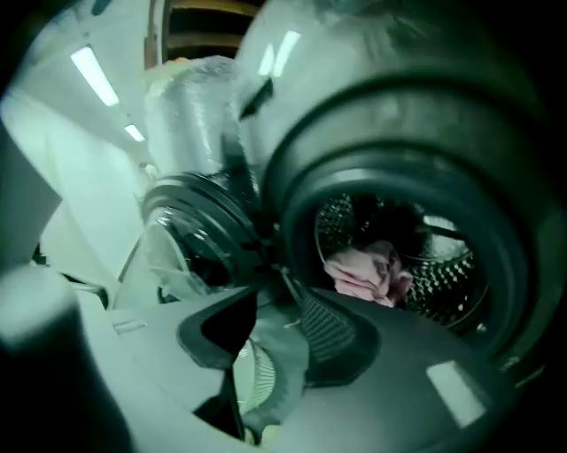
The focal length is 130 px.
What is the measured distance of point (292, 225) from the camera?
0.797ft

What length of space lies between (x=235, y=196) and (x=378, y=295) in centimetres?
41.2

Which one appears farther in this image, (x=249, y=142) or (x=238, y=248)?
(x=238, y=248)

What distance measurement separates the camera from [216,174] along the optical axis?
38.2 centimetres

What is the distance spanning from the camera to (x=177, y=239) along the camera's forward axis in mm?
252

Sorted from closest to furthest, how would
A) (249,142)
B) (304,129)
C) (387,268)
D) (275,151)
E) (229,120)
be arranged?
1. (304,129)
2. (275,151)
3. (249,142)
4. (387,268)
5. (229,120)

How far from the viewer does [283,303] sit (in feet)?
2.004

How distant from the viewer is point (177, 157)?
13.46 inches

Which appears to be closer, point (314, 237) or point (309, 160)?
point (309, 160)

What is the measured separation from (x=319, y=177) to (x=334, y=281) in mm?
311

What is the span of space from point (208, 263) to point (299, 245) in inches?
8.84

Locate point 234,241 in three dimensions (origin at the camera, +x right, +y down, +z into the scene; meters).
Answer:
(-0.111, 0.039, 0.302)

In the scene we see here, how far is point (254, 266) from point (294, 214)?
8.26 inches

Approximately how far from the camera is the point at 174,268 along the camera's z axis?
255 mm

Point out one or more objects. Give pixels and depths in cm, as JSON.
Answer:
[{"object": "pink garment", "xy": [365, 270], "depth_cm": 27.6}]

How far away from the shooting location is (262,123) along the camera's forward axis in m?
0.156

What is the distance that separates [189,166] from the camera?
1.175 ft

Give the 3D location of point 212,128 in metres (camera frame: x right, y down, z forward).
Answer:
(-0.215, -0.297, 0.335)
